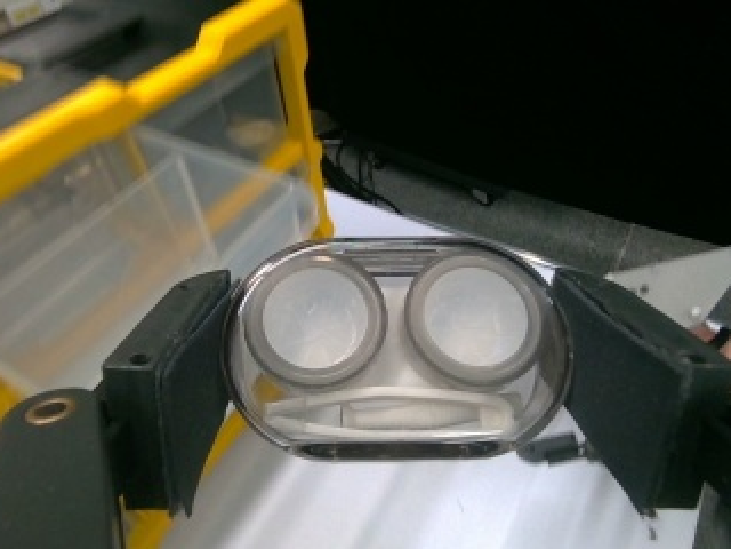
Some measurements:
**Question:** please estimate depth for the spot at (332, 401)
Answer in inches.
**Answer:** About 3.0 inches.

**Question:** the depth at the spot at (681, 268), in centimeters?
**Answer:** About 32.1 centimeters.

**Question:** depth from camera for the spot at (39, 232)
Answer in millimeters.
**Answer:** About 234 millimeters.

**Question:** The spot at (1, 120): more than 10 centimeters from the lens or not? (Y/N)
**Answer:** Y.

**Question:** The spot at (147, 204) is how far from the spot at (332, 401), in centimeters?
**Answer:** About 17.9 centimeters.

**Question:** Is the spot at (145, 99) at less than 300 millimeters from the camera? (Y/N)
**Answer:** Y.

